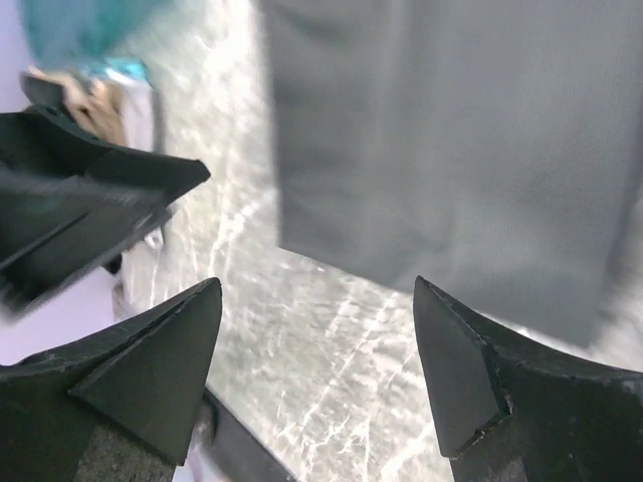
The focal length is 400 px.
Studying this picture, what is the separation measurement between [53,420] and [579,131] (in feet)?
0.688

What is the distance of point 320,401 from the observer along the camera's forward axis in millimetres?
363

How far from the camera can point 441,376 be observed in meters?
0.110

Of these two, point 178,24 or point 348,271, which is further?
point 178,24

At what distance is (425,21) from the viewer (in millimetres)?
219

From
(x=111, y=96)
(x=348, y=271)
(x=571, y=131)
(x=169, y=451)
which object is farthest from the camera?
(x=111, y=96)

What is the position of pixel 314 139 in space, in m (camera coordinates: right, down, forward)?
(-0.011, -0.076, 0.301)

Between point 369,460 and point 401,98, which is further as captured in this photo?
point 369,460

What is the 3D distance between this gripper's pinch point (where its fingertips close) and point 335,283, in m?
0.169

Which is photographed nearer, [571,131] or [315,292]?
[571,131]

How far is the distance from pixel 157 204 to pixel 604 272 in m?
0.211

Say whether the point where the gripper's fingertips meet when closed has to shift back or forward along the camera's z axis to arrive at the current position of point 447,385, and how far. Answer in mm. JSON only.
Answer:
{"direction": "back", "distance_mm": 44}

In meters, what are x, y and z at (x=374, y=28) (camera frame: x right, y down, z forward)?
(0.028, -0.131, 0.244)

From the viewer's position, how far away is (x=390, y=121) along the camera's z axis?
0.815 ft

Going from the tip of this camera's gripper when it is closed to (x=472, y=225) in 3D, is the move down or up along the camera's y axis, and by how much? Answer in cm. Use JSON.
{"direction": "up", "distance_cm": 2.6}

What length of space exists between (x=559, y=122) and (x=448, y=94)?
0.060m

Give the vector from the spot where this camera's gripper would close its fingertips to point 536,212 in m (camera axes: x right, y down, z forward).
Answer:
(0.109, -0.032, 0.049)

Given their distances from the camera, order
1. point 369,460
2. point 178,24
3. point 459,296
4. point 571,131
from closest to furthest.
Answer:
point 571,131
point 459,296
point 369,460
point 178,24

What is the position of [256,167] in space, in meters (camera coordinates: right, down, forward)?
(-0.066, -0.066, 0.362)

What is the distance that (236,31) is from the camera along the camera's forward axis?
34.3 centimetres

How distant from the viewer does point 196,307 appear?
12.2 centimetres

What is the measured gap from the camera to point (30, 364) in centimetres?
7.1

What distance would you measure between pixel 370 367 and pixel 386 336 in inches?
1.36

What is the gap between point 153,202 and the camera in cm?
18.5

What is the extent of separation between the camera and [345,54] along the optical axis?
0.864 ft

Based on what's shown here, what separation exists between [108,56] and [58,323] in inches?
19.40

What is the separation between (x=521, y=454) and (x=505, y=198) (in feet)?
0.537
